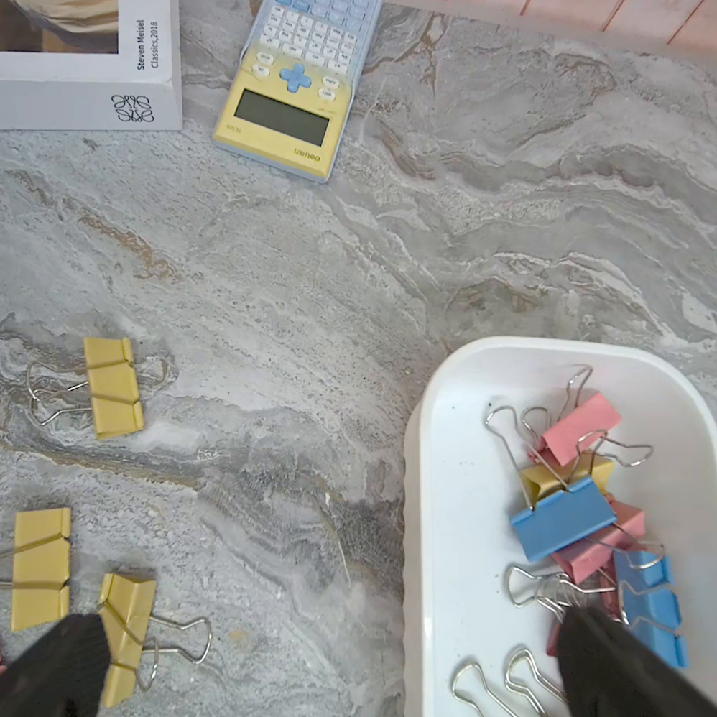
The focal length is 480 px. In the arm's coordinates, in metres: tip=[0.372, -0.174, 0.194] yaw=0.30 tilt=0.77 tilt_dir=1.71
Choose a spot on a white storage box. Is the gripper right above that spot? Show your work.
White storage box: pixel (466, 619)
Spot straight below the gripper: (282, 549)
Offset right in the picture ≈ 0.102 m
Offset up in the picture ≈ -0.035 m
Picture right, in the arm's axes = (cos(yaw), sin(yaw)) = (cos(0.30), sin(0.30)) = (0.955, 0.296)
Picture up, in the arm's axes = (-sin(yaw), cos(yaw)) = (-0.296, 0.955)
Move = offset right × picture right + offset up × picture up = 0.102 × (0.955, 0.296) + (-0.035) × (-0.296, 0.955) = (0.108, -0.003) m
Target = tip + move = (0.372, -0.174) + (0.108, -0.003) = (0.480, -0.177) m
Length of the move = √(0.108² + (-0.003)²) = 0.108 m
Lined up (within 0.02 m)? 0.108 ≥ 0.02, so no
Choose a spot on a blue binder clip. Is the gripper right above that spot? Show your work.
Blue binder clip: pixel (557, 520)
Spot straight below the gripper: (282, 549)
Offset right in the picture ≈ 0.148 m
Offset up in the picture ≈ 0.014 m
Picture right, in the arm's axes = (cos(yaw), sin(yaw)) = (cos(0.30), sin(0.30)) = (0.955, 0.296)
Picture up, in the arm's axes = (-sin(yaw), cos(yaw)) = (-0.296, 0.955)
Move = offset right × picture right + offset up × picture up = 0.148 × (0.955, 0.296) + 0.014 × (-0.296, 0.955) = (0.137, 0.057) m
Target = tip + move = (0.372, -0.174) + (0.137, 0.057) = (0.509, -0.117) m
Length of the move = √(0.137² + 0.057²) = 0.148 m
Lined up (within 0.02 m)? 0.148 ≥ 0.02, so no
